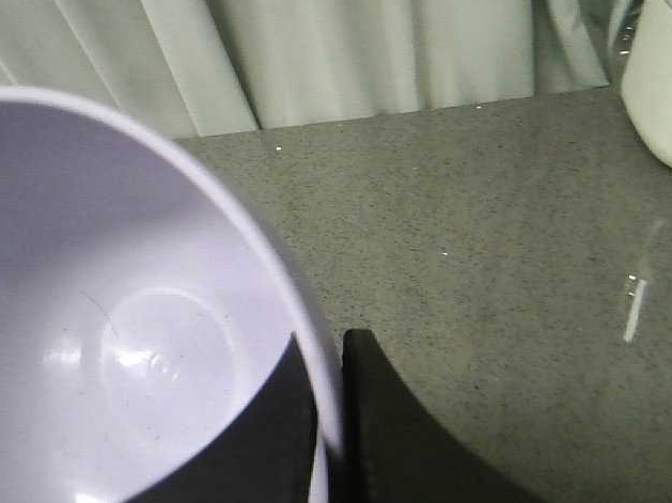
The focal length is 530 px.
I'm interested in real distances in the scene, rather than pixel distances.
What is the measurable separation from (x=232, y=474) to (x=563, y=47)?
2.286 ft

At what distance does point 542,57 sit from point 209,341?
63.4cm

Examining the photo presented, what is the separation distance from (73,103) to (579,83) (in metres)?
0.695

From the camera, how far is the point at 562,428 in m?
0.422

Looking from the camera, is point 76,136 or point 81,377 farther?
point 81,377

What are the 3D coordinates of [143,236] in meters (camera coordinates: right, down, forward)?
(-0.056, -0.004, 0.155)

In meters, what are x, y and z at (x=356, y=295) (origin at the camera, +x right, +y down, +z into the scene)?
(0.021, 0.045, 0.545)

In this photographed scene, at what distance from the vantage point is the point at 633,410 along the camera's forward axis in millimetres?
419

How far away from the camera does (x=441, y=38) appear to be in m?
0.652

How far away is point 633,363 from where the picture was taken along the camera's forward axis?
17.40 inches

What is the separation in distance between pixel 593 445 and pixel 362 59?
1.655 feet

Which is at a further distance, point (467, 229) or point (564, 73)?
point (564, 73)

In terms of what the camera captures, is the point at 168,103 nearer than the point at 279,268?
No

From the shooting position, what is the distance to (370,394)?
0.088m

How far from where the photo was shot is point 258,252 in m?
0.100

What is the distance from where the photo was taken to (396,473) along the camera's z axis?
0.217ft

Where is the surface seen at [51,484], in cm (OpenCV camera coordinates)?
(-8.1, 6.7, 15.4)

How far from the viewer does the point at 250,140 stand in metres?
0.753

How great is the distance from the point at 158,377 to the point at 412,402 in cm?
10.0

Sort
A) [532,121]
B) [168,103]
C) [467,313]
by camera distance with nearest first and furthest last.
[467,313] → [532,121] → [168,103]

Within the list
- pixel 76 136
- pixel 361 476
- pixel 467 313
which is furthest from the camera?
pixel 467 313

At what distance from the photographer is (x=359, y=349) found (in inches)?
4.10

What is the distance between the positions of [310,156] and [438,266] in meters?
0.255
